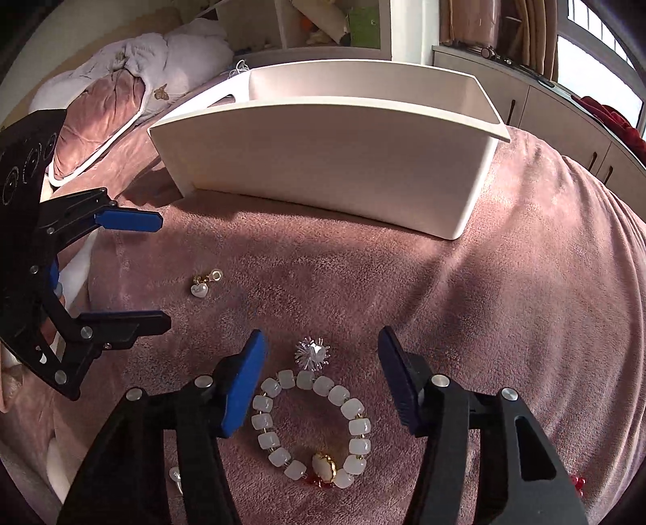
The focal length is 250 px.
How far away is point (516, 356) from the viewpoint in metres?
0.105

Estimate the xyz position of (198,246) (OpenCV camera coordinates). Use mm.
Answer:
(-104, -18, 190)

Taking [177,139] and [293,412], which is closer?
[293,412]

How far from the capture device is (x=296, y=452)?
10.0cm

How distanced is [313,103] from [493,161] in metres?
0.228

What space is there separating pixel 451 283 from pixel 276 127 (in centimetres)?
15.1

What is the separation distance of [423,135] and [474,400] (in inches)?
4.88

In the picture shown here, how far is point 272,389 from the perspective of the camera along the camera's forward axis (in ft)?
0.390

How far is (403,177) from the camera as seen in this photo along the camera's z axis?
0.142 meters

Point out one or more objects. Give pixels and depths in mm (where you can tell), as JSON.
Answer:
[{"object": "pink plush blanket", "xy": [505, 303], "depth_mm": 125}, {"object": "long white plastic bin", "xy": [324, 161], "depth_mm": 155}, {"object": "white bead bracelet", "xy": [310, 428]}]

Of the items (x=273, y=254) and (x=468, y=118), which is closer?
(x=468, y=118)

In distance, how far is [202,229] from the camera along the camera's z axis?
20.1 centimetres

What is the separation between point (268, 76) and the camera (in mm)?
251

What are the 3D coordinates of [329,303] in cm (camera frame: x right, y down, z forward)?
(0.4, 2.1, 14.9)

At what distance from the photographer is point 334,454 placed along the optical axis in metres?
0.097

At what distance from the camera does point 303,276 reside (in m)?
0.161

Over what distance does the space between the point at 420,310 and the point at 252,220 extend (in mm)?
146

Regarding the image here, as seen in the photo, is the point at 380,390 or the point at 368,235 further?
the point at 368,235
